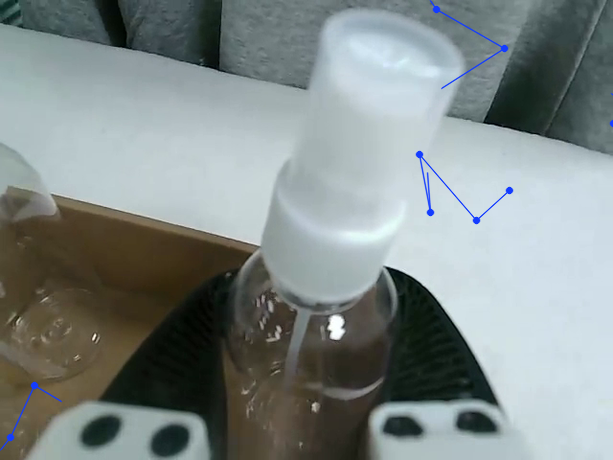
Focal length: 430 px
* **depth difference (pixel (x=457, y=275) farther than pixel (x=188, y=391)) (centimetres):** 11.2
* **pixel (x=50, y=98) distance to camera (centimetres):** 24.6
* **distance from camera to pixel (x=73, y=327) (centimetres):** 17.1
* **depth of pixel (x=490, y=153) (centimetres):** 25.4
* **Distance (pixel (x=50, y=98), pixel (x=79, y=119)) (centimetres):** 2.7
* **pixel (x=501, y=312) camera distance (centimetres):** 19.0
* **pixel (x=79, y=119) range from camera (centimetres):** 23.7
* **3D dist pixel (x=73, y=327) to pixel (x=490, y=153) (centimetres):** 23.1
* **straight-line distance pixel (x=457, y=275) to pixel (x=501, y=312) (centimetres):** 2.4
